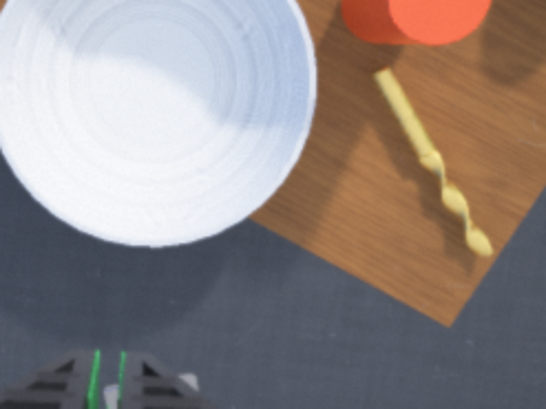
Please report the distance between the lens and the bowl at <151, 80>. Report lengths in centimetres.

33.2 cm

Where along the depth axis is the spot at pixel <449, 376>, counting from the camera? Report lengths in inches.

15.8 in

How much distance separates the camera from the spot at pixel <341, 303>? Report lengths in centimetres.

38.3 cm

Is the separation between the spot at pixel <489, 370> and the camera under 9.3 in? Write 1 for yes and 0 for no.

0

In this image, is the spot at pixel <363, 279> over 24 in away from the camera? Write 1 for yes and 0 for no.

0

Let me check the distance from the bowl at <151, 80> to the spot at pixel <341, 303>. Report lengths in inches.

6.4 in

